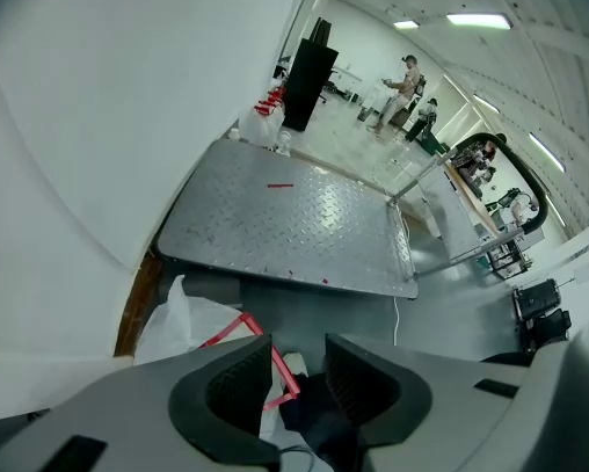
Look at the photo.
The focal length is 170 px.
What's the camera depth reading for pixel (306, 224)?
1: 16.0 inches 2: 27.1 inches
2
Distance, pixel (172, 174) to pixel (433, 298)?
1: 64.3 inches 2: 96.5 inches
1
Need the farther of pixel (223, 282) and pixel (433, 298) from the camera.
1: pixel (433, 298) 2: pixel (223, 282)
1
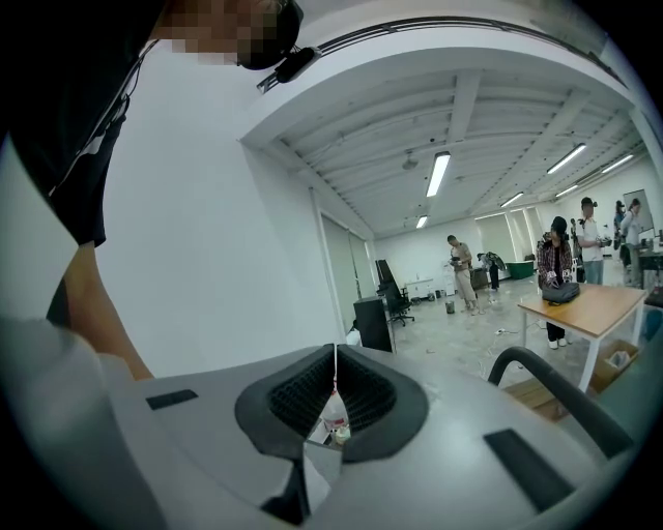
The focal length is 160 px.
What's the camera depth reading for pixel (434, 172)?
1: 68.1 inches 2: 146.7 inches 3: 31.7 inches 4: 315.8 inches
1
Distance, pixel (228, 336) to pixel (292, 150)?
1: 114.2 inches 2: 30.1 inches 3: 47.0 inches 4: 73.3 inches
4
Need the farther of pixel (292, 150) and pixel (356, 227) from the camera.
1: pixel (356, 227) 2: pixel (292, 150)
1
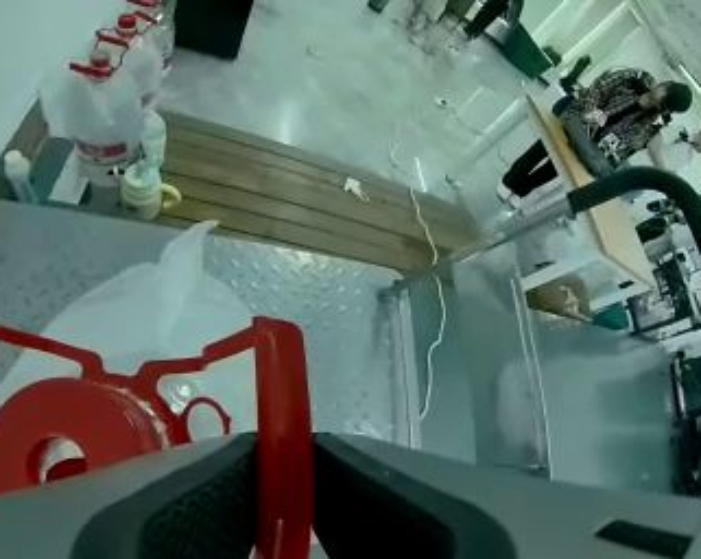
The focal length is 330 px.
What's the camera depth reading for pixel (363, 308)?
1: 64.0 inches 2: 32.7 inches
2
Distance, pixel (243, 73) to pixel (531, 160)?
1: 86.0 inches 2: 136.2 inches
1
Need the farther of pixel (243, 73) and pixel (575, 226) from the camera.
1: pixel (243, 73) 2: pixel (575, 226)
2
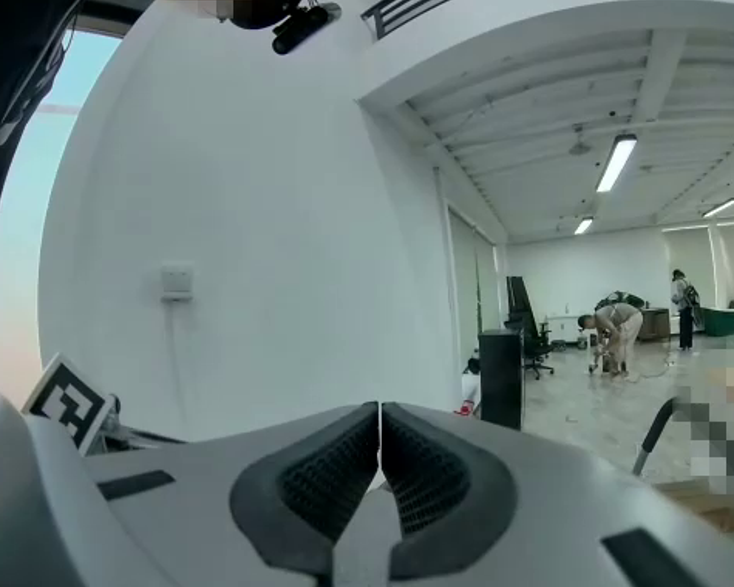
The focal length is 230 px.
What's the camera depth reading for the black cabinet at (502, 374)?
1: 35.8 inches 2: 76.8 inches
2
Distance, the black cabinet at (502, 374) to pixel (476, 210)?
1: 93.8 inches 2: 171.6 inches
1
Need the farther of pixel (473, 115) and pixel (252, 147) from the camera.
1: pixel (252, 147) 2: pixel (473, 115)
2
